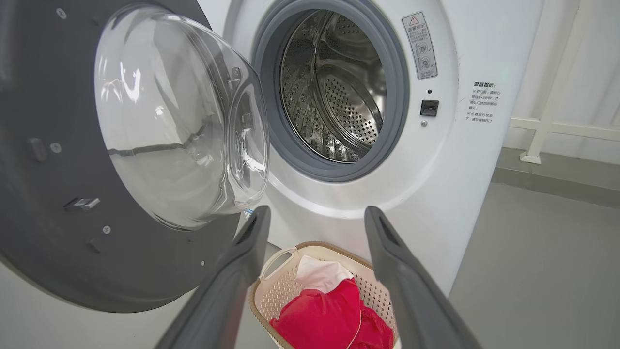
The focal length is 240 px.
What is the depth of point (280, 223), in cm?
65.7
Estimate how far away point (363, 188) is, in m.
0.462
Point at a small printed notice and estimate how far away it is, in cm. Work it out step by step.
Pixel: (485, 92)
Opposite edges: (480, 122), (487, 82)
Apparent size = sqrt((487 - 480)^2 + (122 - 82)^2) = 41 px
True size ≈ 4.7 cm
Depth = focal length * true size / apparent size = 240 * 4.7 / 41 = 27.5 cm
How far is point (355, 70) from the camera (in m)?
0.650
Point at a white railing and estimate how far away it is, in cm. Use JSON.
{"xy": [543, 125], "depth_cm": 80.3}
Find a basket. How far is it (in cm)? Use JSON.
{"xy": [274, 290], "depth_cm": 51.1}
